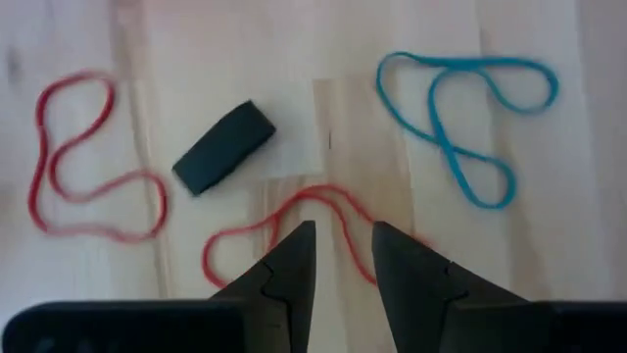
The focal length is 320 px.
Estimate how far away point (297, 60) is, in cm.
16.8
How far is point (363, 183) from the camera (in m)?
0.17
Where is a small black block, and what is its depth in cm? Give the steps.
Position in the image: (245, 128)
Opposite edges: (184, 183), (262, 113)
Apparent size = √((262 − 184)² + (183 − 113)²) = 105 px
Physical size ≈ 5.3 cm
Depth = focal length × physical size ÷ apparent size = 320 × 5.3 ÷ 105 = 16.2 cm
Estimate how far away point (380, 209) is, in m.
0.17
